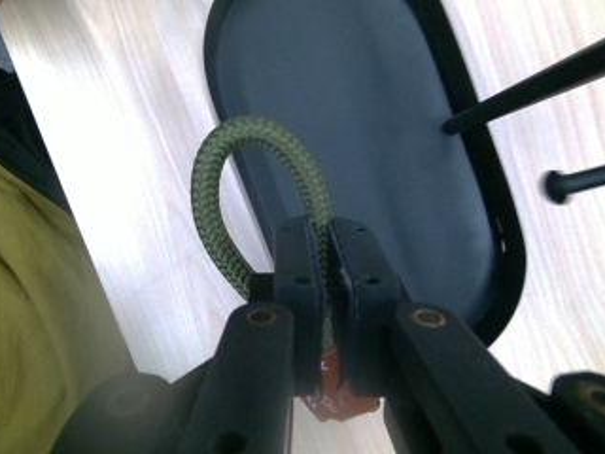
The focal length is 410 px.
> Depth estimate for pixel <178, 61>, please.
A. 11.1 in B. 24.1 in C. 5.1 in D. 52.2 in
A
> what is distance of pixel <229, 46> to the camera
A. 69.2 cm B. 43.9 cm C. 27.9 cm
C
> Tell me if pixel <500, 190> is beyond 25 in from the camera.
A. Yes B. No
B
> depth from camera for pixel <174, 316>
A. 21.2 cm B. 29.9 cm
B
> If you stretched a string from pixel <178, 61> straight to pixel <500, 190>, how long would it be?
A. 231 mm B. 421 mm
A
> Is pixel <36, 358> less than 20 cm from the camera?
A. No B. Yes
A
